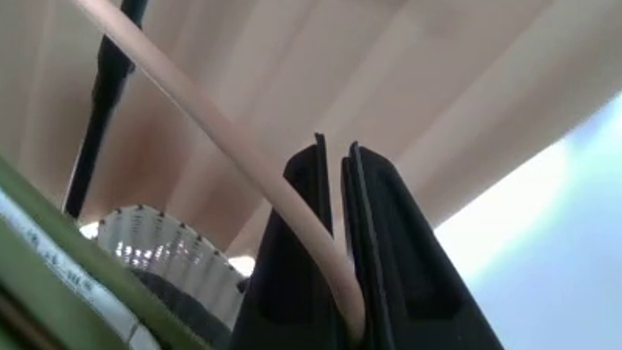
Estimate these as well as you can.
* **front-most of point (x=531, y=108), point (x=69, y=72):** point (x=69, y=72)
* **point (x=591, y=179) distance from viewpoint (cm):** 81.5
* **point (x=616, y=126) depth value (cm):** 79.1
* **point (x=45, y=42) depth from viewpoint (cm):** 69.2
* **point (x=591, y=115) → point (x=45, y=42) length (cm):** 83.7
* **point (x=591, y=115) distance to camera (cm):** 82.9
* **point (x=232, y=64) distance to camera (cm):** 76.2
